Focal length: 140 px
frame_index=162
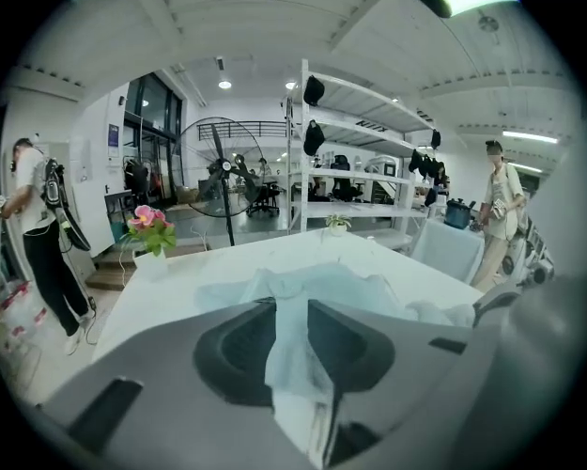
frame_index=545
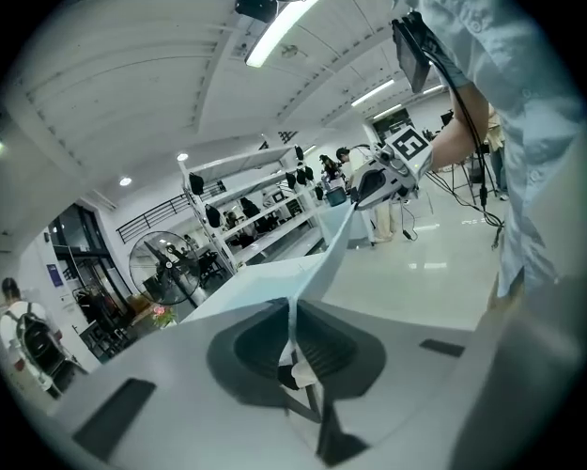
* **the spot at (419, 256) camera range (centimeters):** 120.5
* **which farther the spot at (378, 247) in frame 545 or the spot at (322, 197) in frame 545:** spot at (322, 197) in frame 545
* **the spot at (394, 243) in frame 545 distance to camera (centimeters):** 159.6
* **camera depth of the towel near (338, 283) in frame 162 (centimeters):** 27.1
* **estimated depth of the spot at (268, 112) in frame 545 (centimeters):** 245.2
